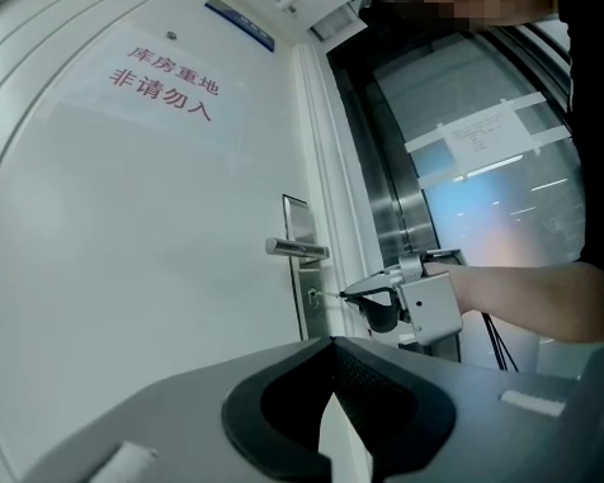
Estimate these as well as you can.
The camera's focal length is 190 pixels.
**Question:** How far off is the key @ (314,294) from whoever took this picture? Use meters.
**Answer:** Looking through the camera, the key @ (314,294) is about 0.35 m away.

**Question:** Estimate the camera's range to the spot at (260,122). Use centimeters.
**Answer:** In this image, the depth of the spot at (260,122) is roughly 40 cm.

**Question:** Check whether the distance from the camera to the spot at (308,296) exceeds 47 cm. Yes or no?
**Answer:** No

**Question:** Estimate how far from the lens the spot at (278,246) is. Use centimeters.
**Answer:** The z-distance from the camera to the spot at (278,246) is 25 cm.

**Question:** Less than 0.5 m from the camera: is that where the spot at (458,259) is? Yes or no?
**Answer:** Yes

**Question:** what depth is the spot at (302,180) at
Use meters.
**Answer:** The range from the camera to the spot at (302,180) is 0.45 m.

